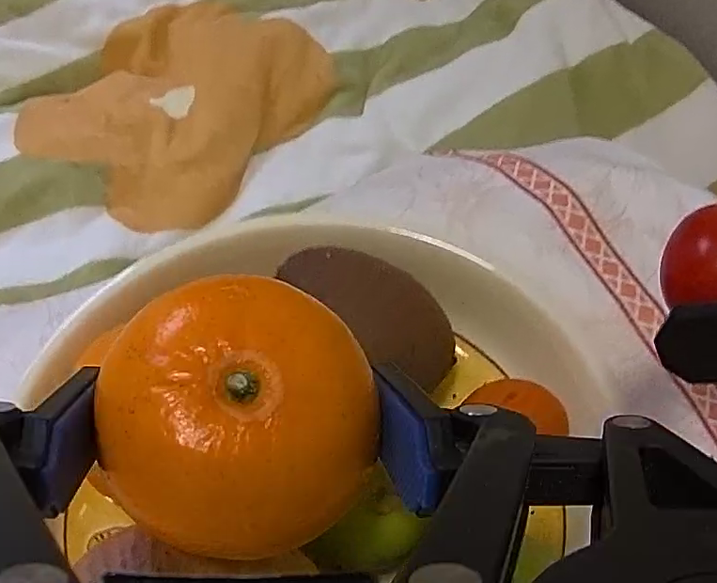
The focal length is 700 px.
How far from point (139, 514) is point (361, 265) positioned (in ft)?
0.412

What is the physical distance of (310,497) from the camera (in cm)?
12.1

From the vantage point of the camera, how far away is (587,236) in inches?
11.33

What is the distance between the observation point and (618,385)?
253 millimetres

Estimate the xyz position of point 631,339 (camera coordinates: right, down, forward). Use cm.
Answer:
(10.9, 2.1, 26.3)

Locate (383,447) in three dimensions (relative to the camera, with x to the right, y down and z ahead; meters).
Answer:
(0.005, 0.030, 0.135)

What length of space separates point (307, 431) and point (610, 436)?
0.168 ft

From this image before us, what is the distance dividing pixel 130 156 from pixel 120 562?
1.479 feet

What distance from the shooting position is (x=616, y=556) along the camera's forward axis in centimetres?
7.0

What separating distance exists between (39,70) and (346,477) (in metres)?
0.595

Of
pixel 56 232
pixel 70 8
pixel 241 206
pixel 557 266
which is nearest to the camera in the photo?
pixel 557 266

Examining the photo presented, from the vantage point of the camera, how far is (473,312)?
0.804 feet

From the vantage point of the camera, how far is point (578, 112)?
0.550m

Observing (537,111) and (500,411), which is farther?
(537,111)

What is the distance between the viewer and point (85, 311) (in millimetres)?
219

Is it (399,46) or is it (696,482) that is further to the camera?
(399,46)

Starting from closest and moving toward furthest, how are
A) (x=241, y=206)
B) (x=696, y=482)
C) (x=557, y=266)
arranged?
1. (x=696, y=482)
2. (x=557, y=266)
3. (x=241, y=206)

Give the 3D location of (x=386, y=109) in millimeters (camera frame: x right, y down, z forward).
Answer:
(26, -152, 578)

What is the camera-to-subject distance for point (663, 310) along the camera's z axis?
10.60 inches

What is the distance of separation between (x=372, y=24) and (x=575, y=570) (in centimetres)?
62.4

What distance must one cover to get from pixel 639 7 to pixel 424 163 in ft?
2.357

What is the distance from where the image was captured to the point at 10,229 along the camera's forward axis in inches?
19.47

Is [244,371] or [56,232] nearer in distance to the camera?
[244,371]
